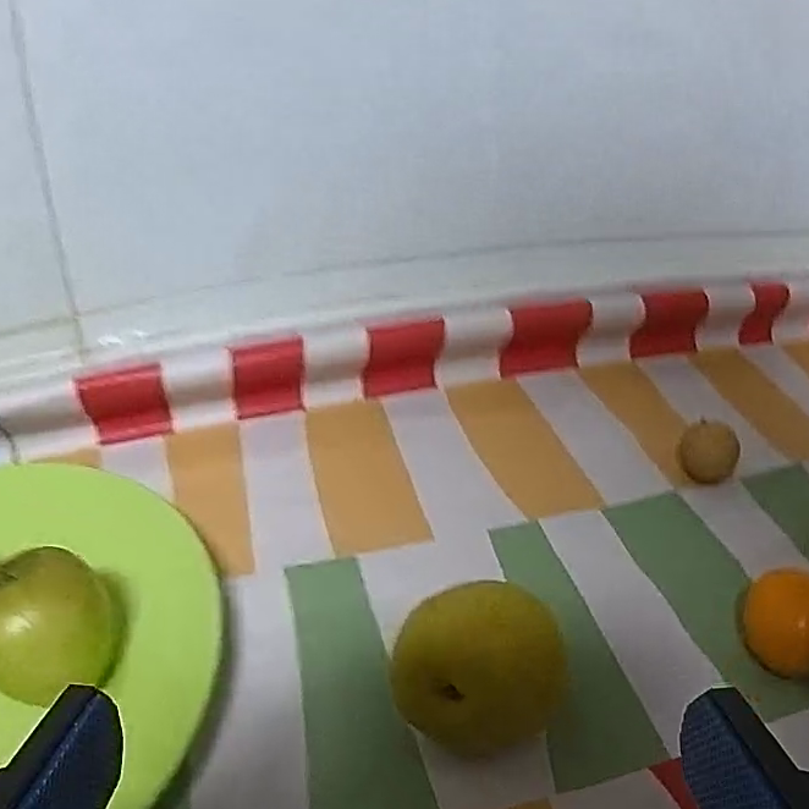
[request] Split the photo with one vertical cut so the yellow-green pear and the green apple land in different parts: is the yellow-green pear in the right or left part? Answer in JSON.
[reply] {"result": "right"}
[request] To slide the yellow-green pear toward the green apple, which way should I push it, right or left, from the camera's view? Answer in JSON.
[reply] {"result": "left"}
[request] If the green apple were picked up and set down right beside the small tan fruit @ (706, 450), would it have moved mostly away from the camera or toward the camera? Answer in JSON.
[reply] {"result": "away from the camera"}
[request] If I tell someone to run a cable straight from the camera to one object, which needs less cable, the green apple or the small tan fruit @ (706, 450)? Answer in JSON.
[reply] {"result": "the green apple"}
